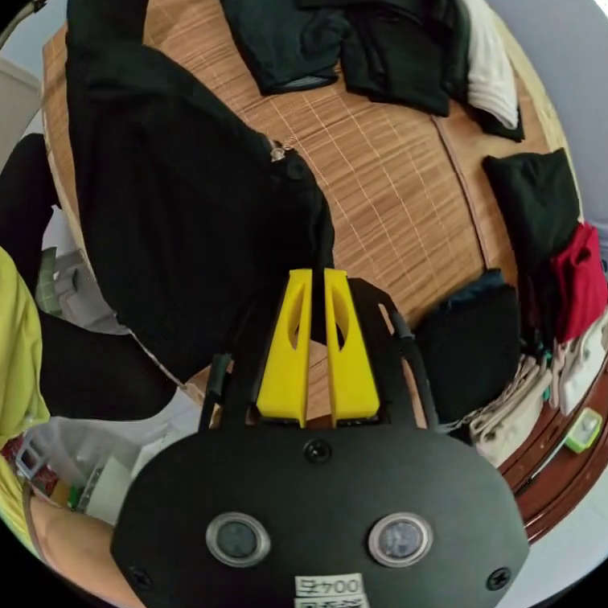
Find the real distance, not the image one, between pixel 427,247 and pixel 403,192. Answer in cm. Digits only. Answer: 12.0
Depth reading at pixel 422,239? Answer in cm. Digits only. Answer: 38.5
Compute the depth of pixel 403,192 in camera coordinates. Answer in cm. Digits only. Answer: 35.3
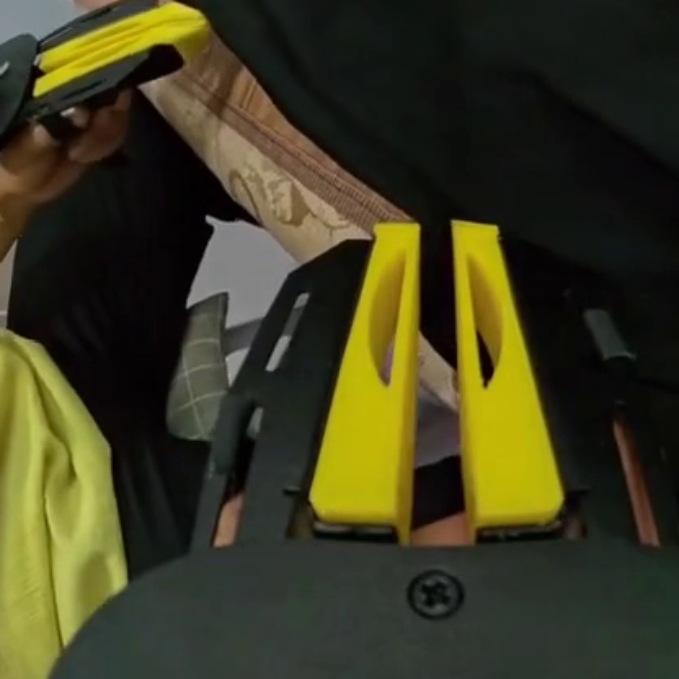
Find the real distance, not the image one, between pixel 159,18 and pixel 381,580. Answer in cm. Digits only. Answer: 28.2
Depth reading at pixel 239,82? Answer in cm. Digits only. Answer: 23.2
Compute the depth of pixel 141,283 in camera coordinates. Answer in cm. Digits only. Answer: 50.3
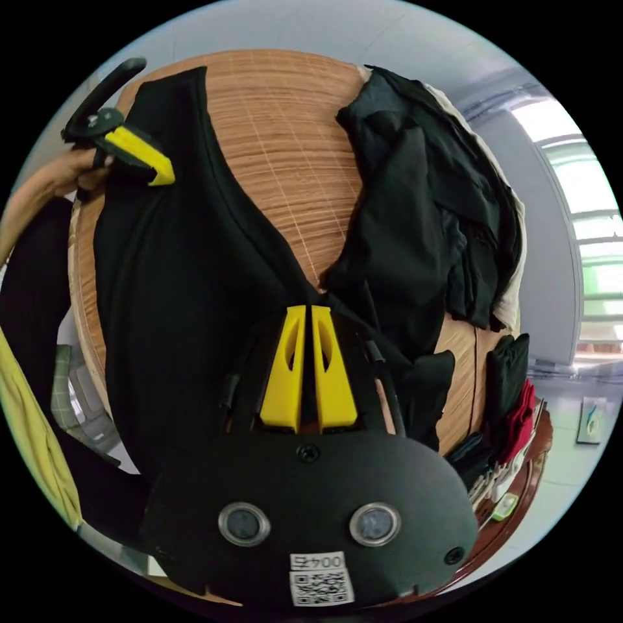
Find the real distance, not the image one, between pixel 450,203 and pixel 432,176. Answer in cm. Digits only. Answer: 6.6
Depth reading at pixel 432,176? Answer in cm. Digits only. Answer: 25.7
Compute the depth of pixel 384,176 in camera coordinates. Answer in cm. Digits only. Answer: 20.8
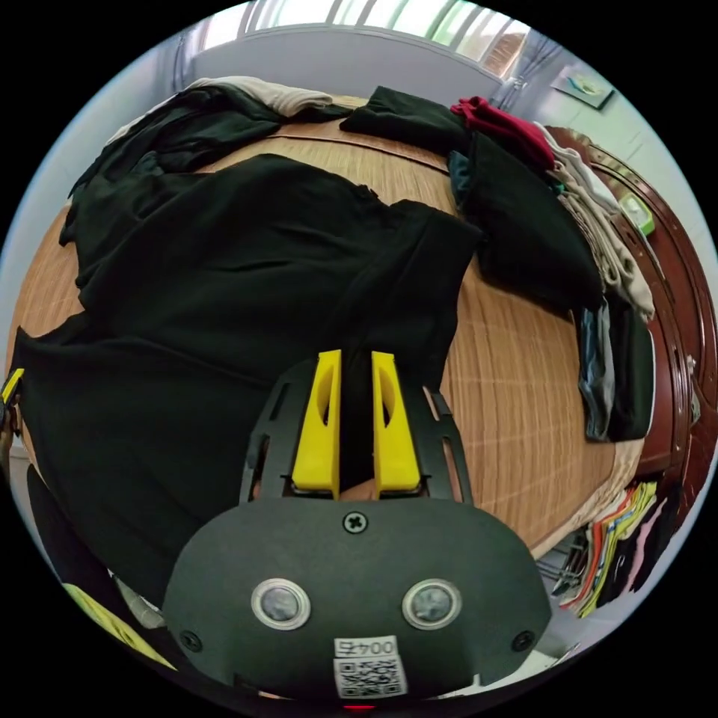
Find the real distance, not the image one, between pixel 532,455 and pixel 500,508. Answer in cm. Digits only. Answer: 7.9
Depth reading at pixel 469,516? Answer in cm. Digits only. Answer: 4.2
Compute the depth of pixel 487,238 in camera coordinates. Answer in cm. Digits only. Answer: 21.6
